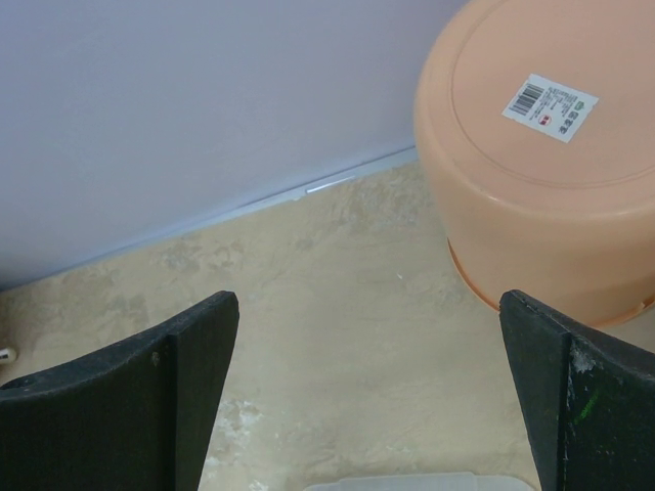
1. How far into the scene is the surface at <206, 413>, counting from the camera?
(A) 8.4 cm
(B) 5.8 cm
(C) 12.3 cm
C
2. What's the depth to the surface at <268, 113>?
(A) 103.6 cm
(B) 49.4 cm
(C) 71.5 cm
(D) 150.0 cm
B
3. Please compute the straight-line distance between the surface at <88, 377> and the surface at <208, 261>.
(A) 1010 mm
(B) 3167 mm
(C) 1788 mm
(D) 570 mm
D
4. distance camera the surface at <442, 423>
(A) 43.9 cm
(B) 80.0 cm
A
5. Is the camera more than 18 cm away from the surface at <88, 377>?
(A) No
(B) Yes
A
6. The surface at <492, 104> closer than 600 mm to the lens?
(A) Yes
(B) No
A
